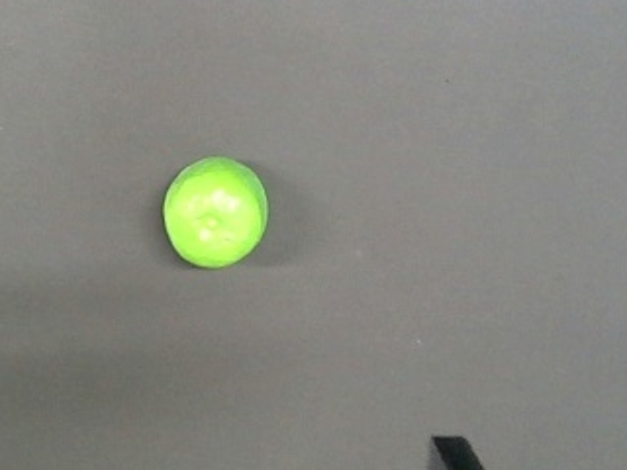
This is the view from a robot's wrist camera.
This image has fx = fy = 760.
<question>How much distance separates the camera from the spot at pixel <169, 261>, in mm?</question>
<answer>592</answer>
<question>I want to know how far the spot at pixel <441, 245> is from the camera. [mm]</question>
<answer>604</answer>
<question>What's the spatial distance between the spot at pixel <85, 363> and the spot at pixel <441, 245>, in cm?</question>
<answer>30.0</answer>
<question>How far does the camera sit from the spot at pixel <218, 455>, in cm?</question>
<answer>63.3</answer>
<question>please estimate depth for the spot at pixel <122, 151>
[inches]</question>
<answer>22.4</answer>
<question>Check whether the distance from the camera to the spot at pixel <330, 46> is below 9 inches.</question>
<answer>No</answer>
